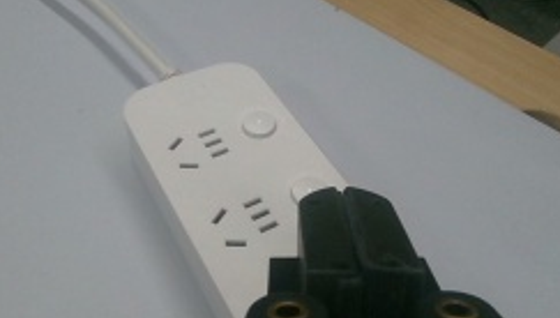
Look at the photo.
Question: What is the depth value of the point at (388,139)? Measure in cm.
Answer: Estimated at 26.5 centimeters.

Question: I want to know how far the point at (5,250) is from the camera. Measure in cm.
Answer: The camera is 21.0 centimeters from the point at (5,250).

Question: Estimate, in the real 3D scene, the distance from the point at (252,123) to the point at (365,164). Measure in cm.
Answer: It's about 6.6 centimeters.

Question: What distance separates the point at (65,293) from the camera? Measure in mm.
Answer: The point at (65,293) sits about 198 millimeters away.

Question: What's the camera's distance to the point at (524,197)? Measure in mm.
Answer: About 246 millimeters from the camera.

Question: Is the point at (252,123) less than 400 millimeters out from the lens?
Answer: yep

